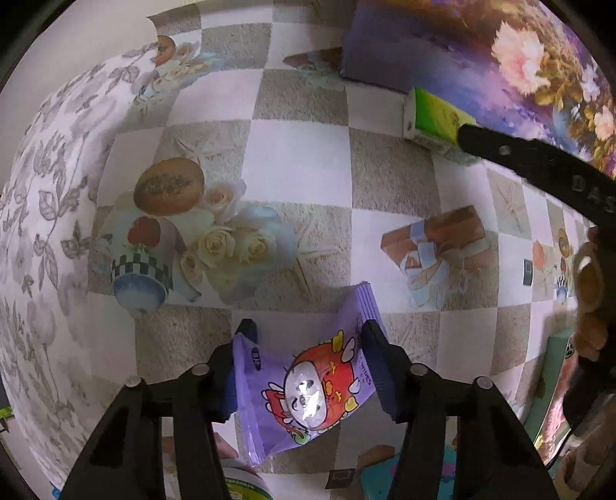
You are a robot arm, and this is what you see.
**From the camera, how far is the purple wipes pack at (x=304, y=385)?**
About 90 millimeters.

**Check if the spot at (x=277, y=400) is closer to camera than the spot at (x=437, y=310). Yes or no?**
yes

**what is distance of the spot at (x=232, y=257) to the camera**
It's 129 millimeters away.

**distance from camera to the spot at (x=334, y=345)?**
It's 103 millimeters away.

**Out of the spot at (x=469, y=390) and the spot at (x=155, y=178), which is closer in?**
The spot at (x=469, y=390) is nearer the lens.

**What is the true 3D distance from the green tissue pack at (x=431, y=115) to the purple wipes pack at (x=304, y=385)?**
Straight line: 185 millimeters.

